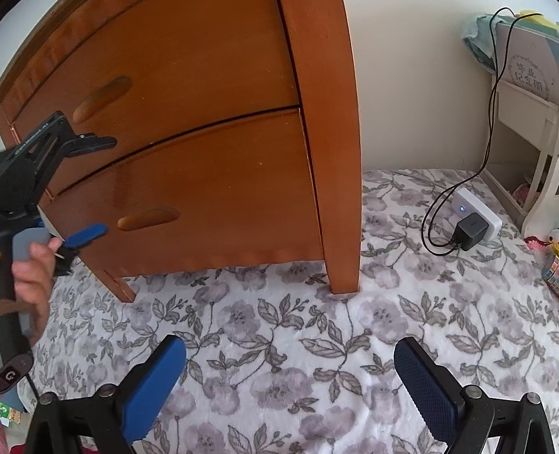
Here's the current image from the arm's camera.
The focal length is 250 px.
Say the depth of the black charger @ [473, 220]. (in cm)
I'd say 36.2 cm.
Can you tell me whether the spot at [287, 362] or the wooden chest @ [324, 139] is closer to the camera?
I'd say the wooden chest @ [324, 139].
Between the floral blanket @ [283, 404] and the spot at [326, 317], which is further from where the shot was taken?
The spot at [326, 317] is the more distant one.
